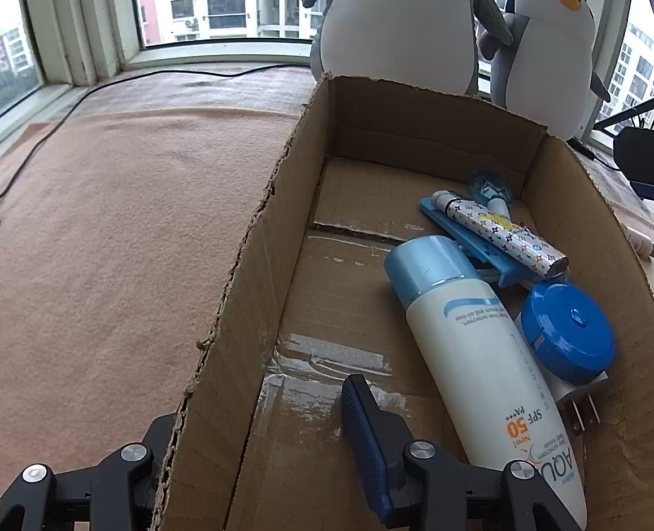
I'd like the distance from the camera to the spot at 388,359.
14 cm.
how far apart the spot at 106,347 and the spot at 381,211
16 cm.
distance from camera to the spot at 467,210?
17 cm.
Distance between the spot at 269,191 and the spot at 456,21 please
30 cm.
How far away does the spot at 525,123 sit from the point where this was shot?
20 cm.
farther from camera: the spot at 381,211 or the spot at 269,191?
The spot at 381,211.
Can you tell if the spot at 456,21 is more than 60 cm away from the camera? Reply YES or NO.
NO.
Estimate how far from the lens the spot at 106,347 is.
13 cm.
